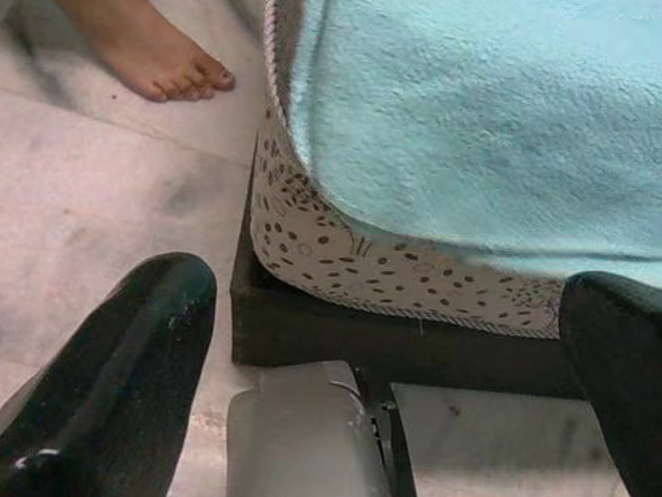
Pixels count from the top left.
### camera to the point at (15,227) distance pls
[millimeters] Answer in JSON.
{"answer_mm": 600}

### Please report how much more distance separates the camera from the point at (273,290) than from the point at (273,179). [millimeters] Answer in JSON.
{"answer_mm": 103}

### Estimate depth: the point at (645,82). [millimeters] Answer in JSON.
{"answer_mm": 199}

